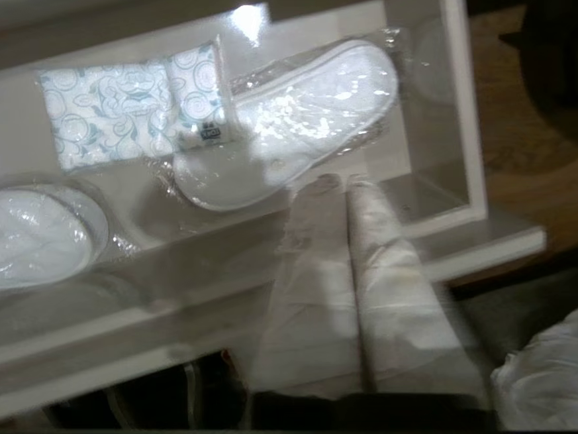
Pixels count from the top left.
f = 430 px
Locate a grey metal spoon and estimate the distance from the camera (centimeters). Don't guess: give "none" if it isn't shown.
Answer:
none
